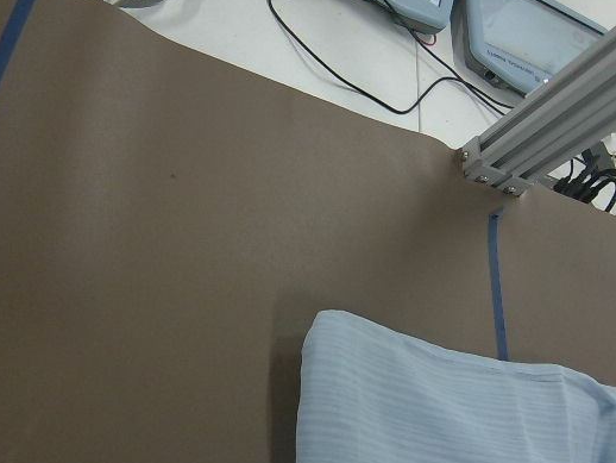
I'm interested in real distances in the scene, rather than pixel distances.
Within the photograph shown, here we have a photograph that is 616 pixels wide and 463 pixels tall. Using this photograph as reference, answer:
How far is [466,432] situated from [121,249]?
0.266 meters

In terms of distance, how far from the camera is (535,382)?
17.05 inches

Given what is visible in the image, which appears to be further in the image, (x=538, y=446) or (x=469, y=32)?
(x=469, y=32)

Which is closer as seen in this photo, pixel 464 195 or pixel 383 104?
pixel 464 195

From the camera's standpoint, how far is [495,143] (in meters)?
0.470

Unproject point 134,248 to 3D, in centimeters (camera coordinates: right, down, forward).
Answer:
(-10.6, 1.0, 33.6)

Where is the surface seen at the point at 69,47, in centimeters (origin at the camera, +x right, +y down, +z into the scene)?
(-16.3, -12.6, 37.7)

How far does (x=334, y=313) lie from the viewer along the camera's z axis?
0.352m

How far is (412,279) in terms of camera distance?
0.426 m

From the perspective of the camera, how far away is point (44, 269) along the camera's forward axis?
307 mm

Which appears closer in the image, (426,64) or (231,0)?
(231,0)

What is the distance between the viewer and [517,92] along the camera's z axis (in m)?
0.784

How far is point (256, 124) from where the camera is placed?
422mm

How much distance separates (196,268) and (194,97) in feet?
0.445

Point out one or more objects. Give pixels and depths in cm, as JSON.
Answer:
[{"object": "aluminium post", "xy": [580, 110], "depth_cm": 41.9}]

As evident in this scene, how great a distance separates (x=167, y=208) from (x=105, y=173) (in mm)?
44

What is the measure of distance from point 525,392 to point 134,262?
306 millimetres

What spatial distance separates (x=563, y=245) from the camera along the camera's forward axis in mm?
524
